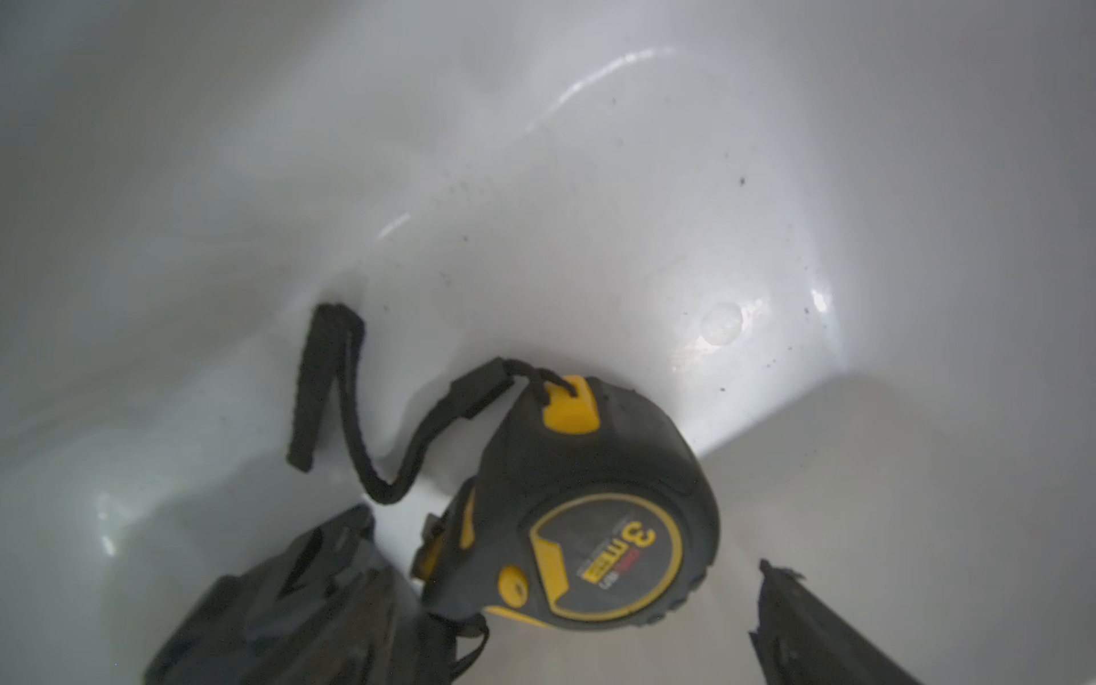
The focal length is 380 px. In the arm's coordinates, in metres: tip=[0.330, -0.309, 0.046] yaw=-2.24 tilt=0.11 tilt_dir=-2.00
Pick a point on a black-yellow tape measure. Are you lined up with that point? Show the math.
Black-yellow tape measure: at (593, 521)
Going straight down, the gripper lands at: (561, 580)
Offset right in the image ≈ 0.006 m
Offset up in the image ≈ 0.023 m
Image right, in the arm's axes = (cos(yaw), sin(yaw)) = (cos(-2.24), sin(-2.24)) = (-0.620, -0.784)
Image up, in the arm's axes = (-sin(yaw), cos(yaw)) = (0.784, -0.620)
Move = offset right × image right + offset up × image up = 0.006 × (-0.620, -0.784) + 0.023 × (0.784, -0.620) = (0.014, -0.019) m
Goal = tip + move = (0.330, -0.309) + (0.014, -0.019) = (0.344, -0.328) m
Length of the move = √(0.014² + (-0.019)²) = 0.024 m
Lined up (within 0.02 m)? 0.024 ≥ 0.02, so no
